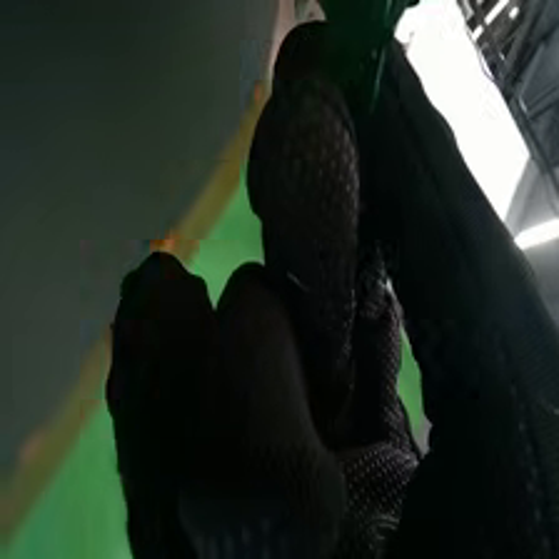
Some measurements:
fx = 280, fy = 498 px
From where this photo was taken, how far away is point (66, 385) (millimetres)? Number only.
277
From where this photo was taken, how far away is point (38, 408) (millimetres)? Number only.
255
From where this photo was taken, how far away is point (170, 225) (millimetres)? Number only.
298
From where this photo was taken, how far away is point (66, 345) (millimetres)? Number only.
249
From where this photo was taken, how far away is point (53, 413) (millimetres)? Number only.
282
From where this photo was taken, how far away is point (153, 218) (millimetres)? Number only.
268
